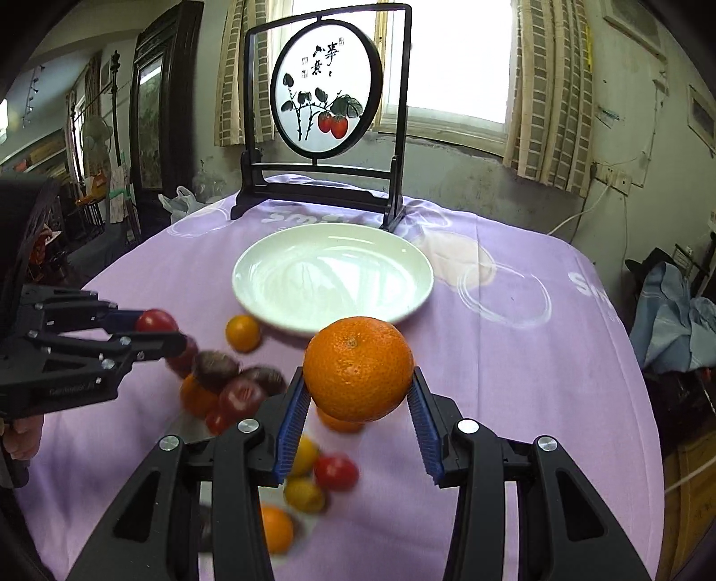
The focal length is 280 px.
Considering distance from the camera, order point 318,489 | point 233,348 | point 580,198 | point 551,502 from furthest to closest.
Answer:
point 580,198
point 233,348
point 318,489
point 551,502

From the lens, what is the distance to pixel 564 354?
0.868ft

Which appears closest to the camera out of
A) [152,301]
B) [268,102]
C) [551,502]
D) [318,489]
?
[551,502]

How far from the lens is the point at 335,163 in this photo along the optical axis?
1.094 meters

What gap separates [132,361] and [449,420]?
15.9cm

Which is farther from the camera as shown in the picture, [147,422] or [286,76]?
[286,76]

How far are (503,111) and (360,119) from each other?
844 millimetres

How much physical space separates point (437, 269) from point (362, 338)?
319 mm

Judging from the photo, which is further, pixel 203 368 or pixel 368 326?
pixel 203 368

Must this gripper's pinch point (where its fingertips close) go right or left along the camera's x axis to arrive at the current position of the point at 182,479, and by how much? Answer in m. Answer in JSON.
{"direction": "left", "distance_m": 0.047}

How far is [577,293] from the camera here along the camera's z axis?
35.3 centimetres

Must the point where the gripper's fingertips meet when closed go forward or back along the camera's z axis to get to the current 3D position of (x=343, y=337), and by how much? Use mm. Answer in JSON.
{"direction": "back", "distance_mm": 22}

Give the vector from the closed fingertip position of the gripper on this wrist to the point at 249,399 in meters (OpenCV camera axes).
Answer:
(-0.079, 0.031, 0.047)

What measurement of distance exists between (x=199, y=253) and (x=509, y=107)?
3.694 ft

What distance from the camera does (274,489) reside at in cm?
16.5

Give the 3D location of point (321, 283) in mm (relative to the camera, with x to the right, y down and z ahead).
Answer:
(-51, -27, 358)

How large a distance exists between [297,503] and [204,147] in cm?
174.6

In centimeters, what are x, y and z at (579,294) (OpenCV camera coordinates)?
(36.7, -1.7, 35.3)

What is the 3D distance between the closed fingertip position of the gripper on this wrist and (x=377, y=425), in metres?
0.109

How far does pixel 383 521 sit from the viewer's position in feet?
0.493

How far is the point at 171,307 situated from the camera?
0.311 metres

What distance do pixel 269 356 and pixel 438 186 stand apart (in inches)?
39.53

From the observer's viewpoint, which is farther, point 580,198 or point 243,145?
point 243,145

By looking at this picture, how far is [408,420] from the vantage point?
21.9 centimetres

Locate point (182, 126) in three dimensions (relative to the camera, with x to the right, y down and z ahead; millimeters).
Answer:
(-1005, -1006, 1074)

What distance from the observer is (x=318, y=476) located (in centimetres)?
16.1

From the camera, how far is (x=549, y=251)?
0.452m
